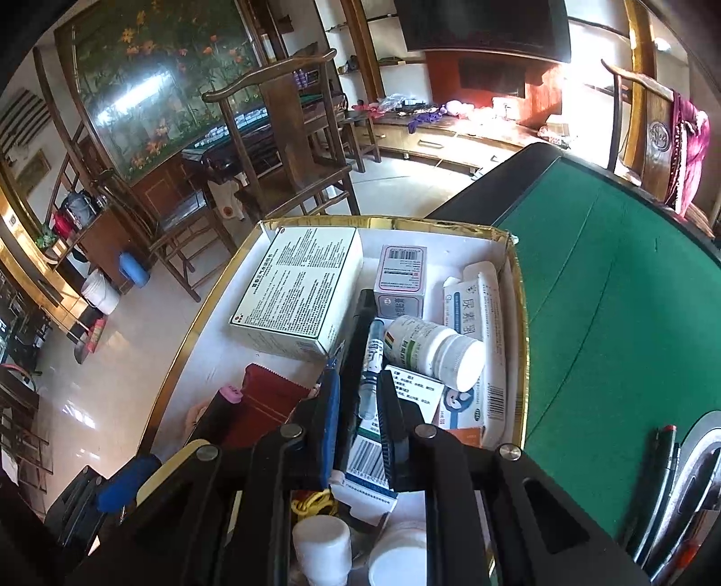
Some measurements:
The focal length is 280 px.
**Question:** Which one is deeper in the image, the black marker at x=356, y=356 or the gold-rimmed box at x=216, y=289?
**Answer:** the gold-rimmed box

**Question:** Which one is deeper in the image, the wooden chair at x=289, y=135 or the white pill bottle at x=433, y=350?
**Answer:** the wooden chair

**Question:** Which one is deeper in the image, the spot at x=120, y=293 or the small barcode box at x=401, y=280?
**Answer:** the spot at x=120, y=293

